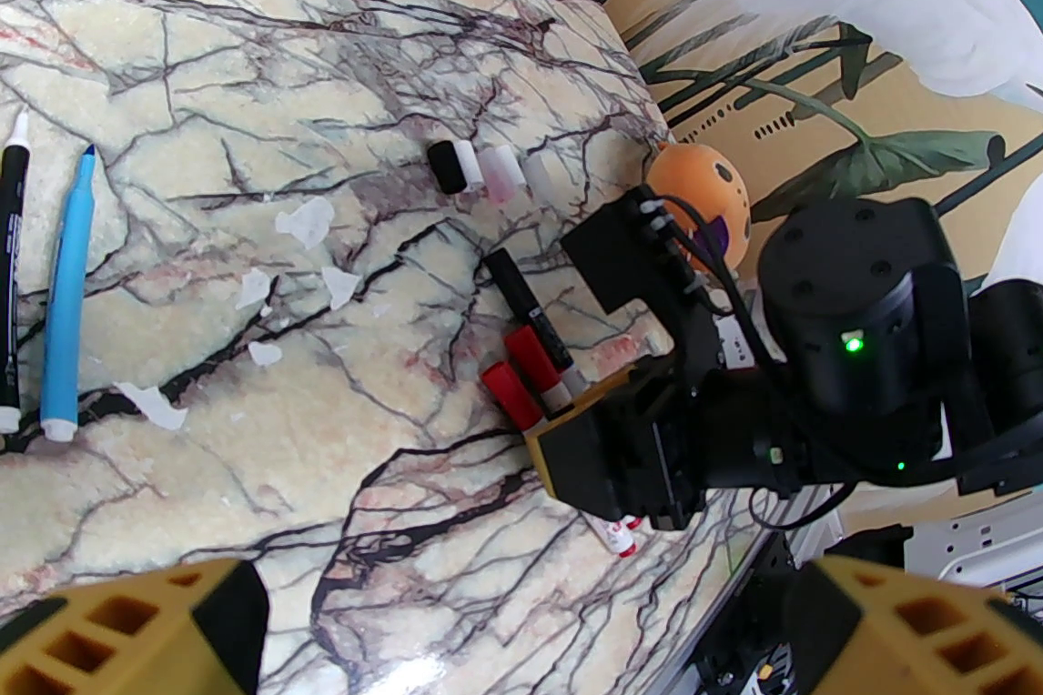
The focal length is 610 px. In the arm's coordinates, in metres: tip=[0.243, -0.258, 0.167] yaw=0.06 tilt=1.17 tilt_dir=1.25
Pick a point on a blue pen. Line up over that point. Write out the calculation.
Blue pen: at (62, 328)
Going straight down, the gripper lands at: (224, 589)
Gap right in the picture ≈ -0.086 m
Gap up in the picture ≈ 0.074 m
Picture right, in the arm's axes = (cos(yaw), sin(yaw)) = (cos(0.06), sin(0.06)) = (0.998, 0.060)
Picture up, in the arm's axes = (-sin(yaw), cos(yaw)) = (-0.060, 0.998)
Move = gap right × picture right + gap up × picture up = -0.086 × (0.998, 0.060) + 0.074 × (-0.060, 0.998) = (-0.090, 0.069) m
New position = tip + move = (0.243, -0.258) + (-0.090, 0.069) = (0.153, -0.189) m
Distance to move = √((-0.090)² + 0.069²) = 0.113 m
Lined up to begin with (within 0.02 m)? 0.113 ≥ 0.02, so no
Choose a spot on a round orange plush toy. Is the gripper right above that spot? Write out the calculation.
Round orange plush toy: at (693, 174)
Going straight down, the gripper lands at: (224, 589)
Gap right in the picture ≈ 0.279 m
Gap up in the picture ≈ 0.331 m
Picture right, in the arm's axes = (cos(yaw), sin(yaw)) = (cos(0.06), sin(0.06)) = (0.998, 0.060)
Picture up, in the arm's axes = (-sin(yaw), cos(yaw)) = (-0.060, 0.998)
Move = gap right × picture right + gap up × picture up = 0.279 × (0.998, 0.060) + 0.331 × (-0.060, 0.998) = (0.259, 0.347) m
New position = tip + move = (0.243, -0.258) + (0.259, 0.347) = (0.502, 0.089) m
Distance to move = √(0.259² + 0.347²) = 0.433 m
Lined up (within 0.02 m)? 0.433 ≥ 0.02, so no
